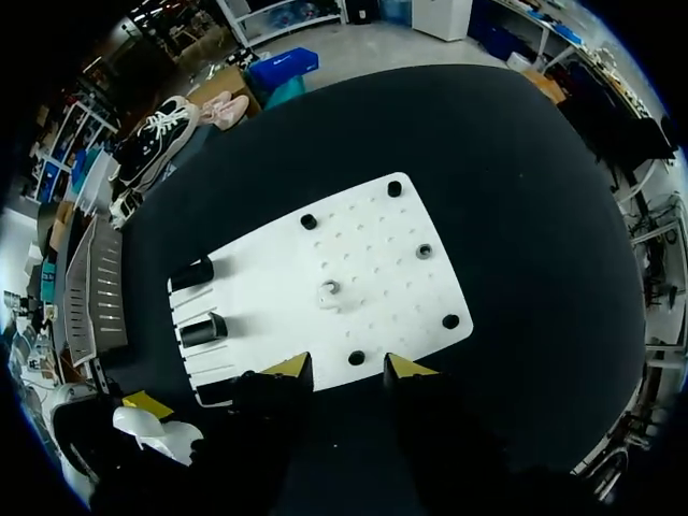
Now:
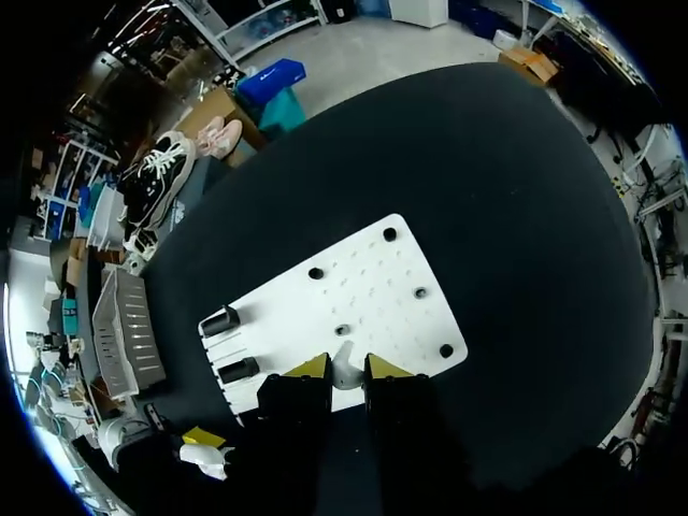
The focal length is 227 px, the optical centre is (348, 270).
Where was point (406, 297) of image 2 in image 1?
[408, 257]
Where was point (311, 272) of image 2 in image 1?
[303, 219]
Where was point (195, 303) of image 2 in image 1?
[170, 256]
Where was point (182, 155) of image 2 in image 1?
[185, 119]
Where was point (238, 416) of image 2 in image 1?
[196, 392]
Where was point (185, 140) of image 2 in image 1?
[190, 105]
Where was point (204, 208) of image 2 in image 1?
[199, 160]
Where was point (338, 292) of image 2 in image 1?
[331, 246]
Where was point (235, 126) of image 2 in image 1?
[242, 101]
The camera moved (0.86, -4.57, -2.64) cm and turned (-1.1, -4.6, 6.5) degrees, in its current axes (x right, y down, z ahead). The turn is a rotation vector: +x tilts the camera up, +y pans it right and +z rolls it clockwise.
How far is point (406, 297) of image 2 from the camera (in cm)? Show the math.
Match in image 1: (408, 257)
Lens distortion: small
Corrected for the turn = (408, 257) rotated by (1.1, 4.6, -6.5) degrees = (426, 244)
Parallax in y = 244 - 297 = -53 px
Pixels from centre = 244 - 270 = -26 px
Depth = (focal length * move down - pixels from centre * move ahead) / parallax = (227 * (-4.57) - (-26) * (-2.64)) / (-53) = (-1037.39 - 68.64) / (-53) = -1106.03 / (-53) = 20.9 cm
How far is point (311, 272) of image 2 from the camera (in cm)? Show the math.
Match in image 1: (303, 219)
Lens distortion: small
Corrected for the turn = (303, 219) rotated by (1.1, 4.6, -6.5) degrees = (316, 219)
Parallax in y = 219 - 272 = -53 px
Pixels from centre = 219 - 270 = -51 px
Depth = (focal length * move down - pixels from centre * move ahead) / parallax = (227 * (-4.57) - (-51) * (-2.64)) / (-53) = (-1037.39 - 134.64) / (-53) = -1172.03 / (-53) = 22.1 cm
